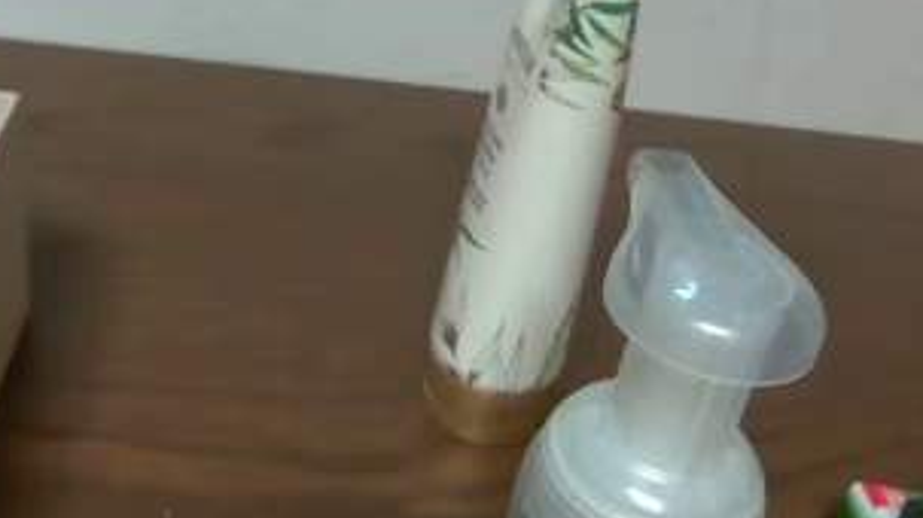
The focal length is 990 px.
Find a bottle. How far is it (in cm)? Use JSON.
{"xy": [638, 489], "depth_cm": 16.6}
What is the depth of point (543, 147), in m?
0.292
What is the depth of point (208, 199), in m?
0.471
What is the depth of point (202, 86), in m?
0.580
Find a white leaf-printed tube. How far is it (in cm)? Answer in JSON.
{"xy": [531, 205], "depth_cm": 30.3}
